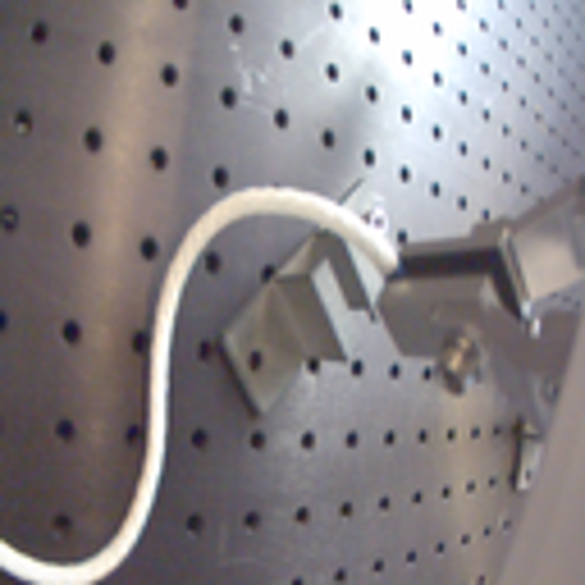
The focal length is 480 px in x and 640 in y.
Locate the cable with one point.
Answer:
[171, 299]

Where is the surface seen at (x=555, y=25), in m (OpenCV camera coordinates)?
(0.226, -0.178, 0.355)

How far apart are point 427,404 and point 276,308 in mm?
102

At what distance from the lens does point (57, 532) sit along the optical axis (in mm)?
140

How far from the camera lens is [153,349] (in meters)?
0.154

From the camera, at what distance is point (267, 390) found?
18.3 centimetres

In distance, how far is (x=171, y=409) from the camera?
0.164 metres

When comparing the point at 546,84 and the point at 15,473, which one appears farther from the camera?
the point at 546,84

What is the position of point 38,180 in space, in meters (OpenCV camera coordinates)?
(-0.083, -0.028, 0.137)

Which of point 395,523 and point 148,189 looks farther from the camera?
point 395,523

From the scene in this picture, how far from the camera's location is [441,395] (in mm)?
249

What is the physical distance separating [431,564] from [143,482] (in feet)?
0.567

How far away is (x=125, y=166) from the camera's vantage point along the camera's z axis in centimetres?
15.5

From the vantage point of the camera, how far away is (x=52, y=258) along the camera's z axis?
14.0cm

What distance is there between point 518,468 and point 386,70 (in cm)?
21.4

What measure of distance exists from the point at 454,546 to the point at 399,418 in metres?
0.084

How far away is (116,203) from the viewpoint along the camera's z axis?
153mm

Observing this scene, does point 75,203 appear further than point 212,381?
No
